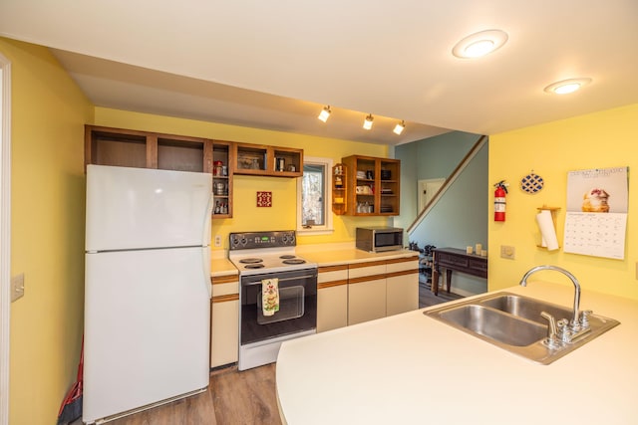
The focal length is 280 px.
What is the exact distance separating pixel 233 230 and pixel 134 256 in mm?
1148

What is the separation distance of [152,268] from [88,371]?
0.74 meters

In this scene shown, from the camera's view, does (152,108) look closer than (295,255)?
Yes

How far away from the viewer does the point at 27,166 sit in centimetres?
136

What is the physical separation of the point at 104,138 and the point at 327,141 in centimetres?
226

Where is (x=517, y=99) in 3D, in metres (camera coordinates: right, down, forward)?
(1.22, -0.70, 1.73)

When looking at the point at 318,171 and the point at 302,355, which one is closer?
the point at 302,355

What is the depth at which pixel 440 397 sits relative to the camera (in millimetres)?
890

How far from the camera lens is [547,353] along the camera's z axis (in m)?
1.15

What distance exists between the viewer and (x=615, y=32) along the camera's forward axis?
1.06 metres

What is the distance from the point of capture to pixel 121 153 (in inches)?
99.0

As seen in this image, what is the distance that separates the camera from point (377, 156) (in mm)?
3855

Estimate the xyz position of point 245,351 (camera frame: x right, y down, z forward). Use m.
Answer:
(-0.63, 1.20, 2.42)

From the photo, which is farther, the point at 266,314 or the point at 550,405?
the point at 266,314

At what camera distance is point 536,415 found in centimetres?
82

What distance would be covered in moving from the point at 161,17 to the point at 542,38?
145 centimetres

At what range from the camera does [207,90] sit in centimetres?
212

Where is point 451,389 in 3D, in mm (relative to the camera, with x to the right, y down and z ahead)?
(435, 584, 926)

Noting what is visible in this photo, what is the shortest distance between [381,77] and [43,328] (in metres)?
2.27

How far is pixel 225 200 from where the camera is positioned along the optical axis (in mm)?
2801

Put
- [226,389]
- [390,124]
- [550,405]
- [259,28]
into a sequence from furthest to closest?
[390,124] → [226,389] → [259,28] → [550,405]

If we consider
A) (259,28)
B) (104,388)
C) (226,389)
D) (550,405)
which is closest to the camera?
(550,405)

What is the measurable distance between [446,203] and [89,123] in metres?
4.74
